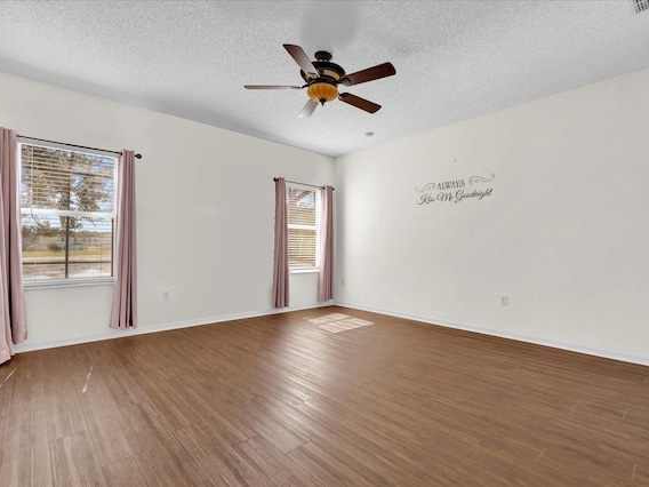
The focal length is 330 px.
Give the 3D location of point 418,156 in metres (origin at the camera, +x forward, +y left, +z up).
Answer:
(5.33, -1.54, 1.42)

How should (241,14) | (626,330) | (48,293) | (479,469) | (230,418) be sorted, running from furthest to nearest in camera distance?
1. (48,293)
2. (626,330)
3. (241,14)
4. (230,418)
5. (479,469)

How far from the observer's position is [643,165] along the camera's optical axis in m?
3.25

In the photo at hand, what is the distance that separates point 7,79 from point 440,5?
4398mm

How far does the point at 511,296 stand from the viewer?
4192 mm

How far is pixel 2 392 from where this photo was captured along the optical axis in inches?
108

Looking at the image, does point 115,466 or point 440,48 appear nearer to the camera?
point 115,466

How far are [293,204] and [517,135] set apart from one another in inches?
148

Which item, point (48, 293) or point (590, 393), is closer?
point (590, 393)

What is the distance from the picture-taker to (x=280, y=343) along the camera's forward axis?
4.04 m

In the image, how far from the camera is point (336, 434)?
205 cm

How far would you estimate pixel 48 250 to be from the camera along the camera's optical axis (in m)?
3.98

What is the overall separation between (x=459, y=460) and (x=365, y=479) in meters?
0.55

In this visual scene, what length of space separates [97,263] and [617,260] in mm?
6016

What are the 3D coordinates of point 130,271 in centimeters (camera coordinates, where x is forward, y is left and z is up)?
(431, 242, -35)

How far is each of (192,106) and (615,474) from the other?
522 centimetres

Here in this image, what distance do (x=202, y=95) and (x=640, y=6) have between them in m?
4.20

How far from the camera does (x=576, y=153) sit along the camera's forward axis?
369 cm

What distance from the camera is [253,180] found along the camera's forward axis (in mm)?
5596

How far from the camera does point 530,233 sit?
4055 mm

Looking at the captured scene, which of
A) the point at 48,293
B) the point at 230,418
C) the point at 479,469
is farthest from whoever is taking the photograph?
the point at 48,293

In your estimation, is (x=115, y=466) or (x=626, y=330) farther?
(x=626, y=330)

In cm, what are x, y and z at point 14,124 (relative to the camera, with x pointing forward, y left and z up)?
(372, 331, 128)
